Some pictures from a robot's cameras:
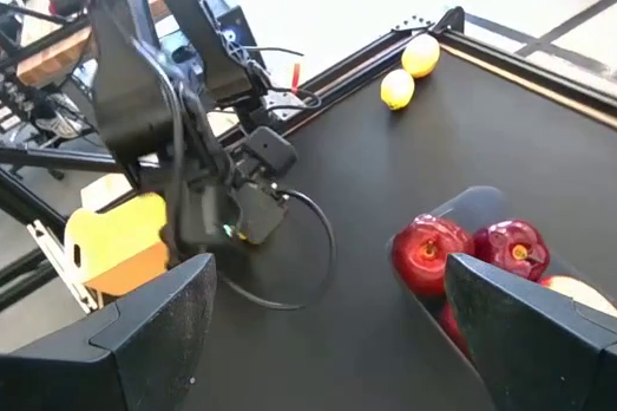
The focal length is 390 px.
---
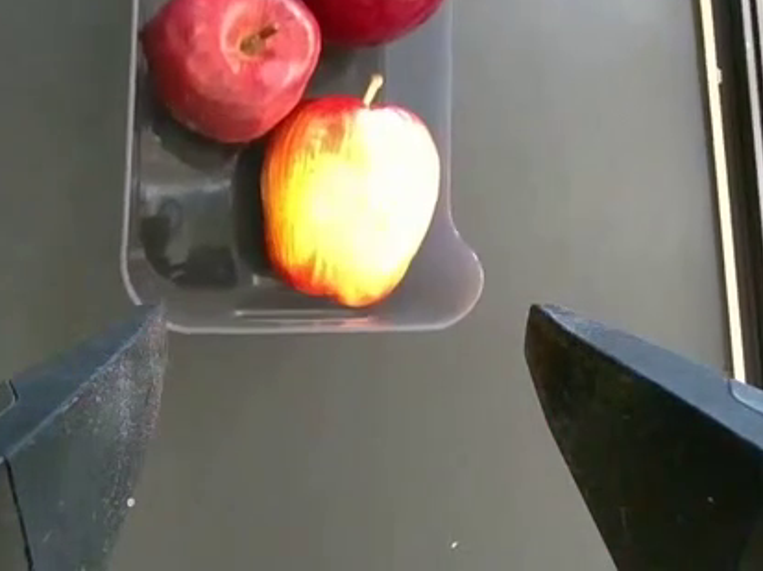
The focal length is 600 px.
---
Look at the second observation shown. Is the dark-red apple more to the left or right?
Left.
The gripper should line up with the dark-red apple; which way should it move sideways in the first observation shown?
Right.
